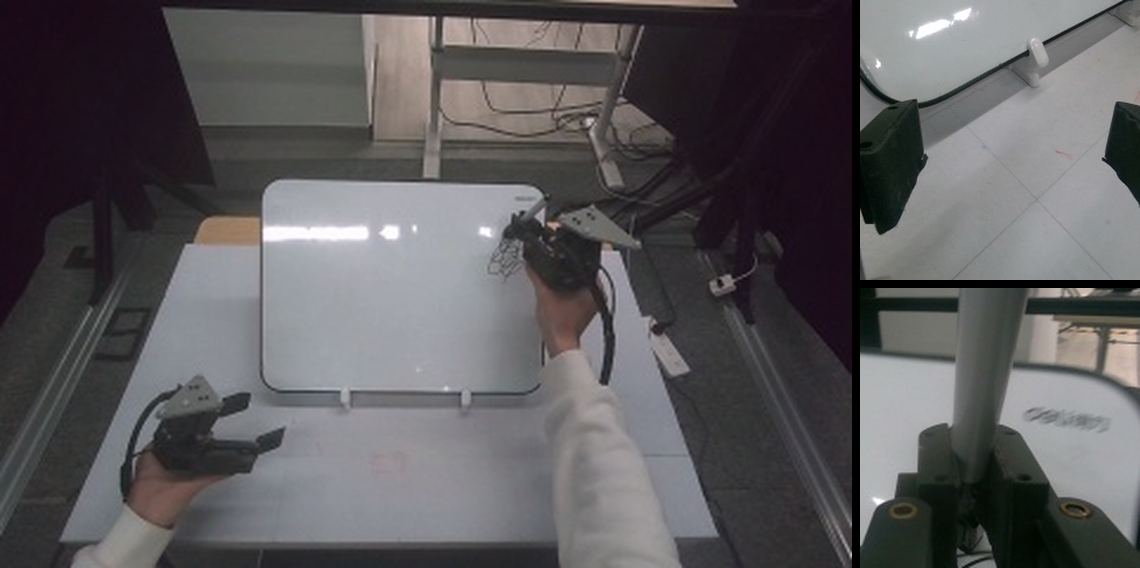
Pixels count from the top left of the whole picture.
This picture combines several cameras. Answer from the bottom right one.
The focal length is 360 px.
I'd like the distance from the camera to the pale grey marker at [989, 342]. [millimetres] 70 millimetres
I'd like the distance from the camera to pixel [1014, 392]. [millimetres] 151 millimetres
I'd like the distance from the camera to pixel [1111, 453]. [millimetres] 133 millimetres
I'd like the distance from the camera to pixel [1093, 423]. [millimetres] 139 millimetres
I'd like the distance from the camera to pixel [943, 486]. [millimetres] 76 millimetres
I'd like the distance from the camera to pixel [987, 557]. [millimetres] 103 millimetres
